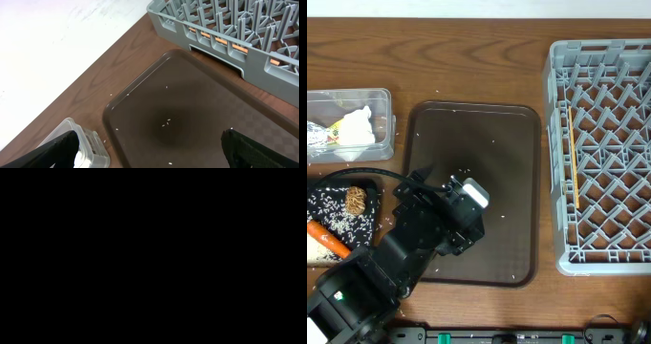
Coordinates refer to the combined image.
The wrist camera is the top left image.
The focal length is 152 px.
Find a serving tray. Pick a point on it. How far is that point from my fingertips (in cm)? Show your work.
Where the fingertips would meet: at (149, 138), depth ~ 9.5 cm
Serving tray: at (210, 102), depth ~ 33.0 cm
Forward = object depth - fingertip depth = 33.0 - 9.5 = 23.5 cm
Right of the fingertips ~ 13.1 cm
Down from the fingertips ~ 0.6 cm
Distance = sqrt(forward**2 + right**2 + down**2) = sqrt(23.5**2 + 13.1**2 + 0.6**2) = 26.9 cm
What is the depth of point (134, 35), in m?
0.58
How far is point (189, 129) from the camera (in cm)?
32.3
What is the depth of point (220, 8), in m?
0.42
